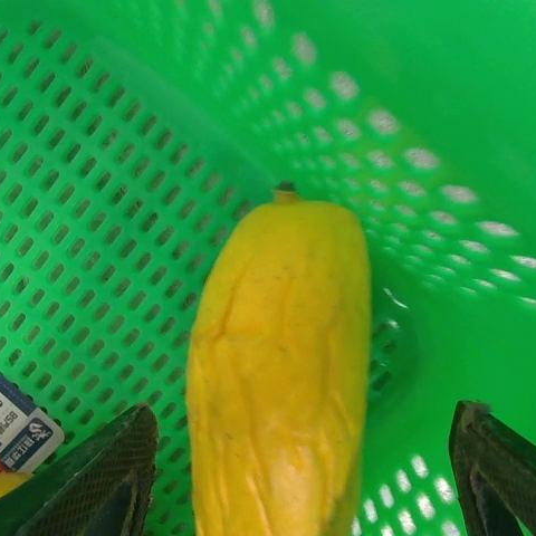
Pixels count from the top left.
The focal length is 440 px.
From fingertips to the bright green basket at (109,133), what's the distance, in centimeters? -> 10.8
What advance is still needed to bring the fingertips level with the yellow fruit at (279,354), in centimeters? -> 0.8
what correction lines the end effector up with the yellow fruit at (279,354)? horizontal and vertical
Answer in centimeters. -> left: 0.5 / up: 1.4
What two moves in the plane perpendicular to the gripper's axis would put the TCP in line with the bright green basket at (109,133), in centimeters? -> left: 6.2 / up: 5.1
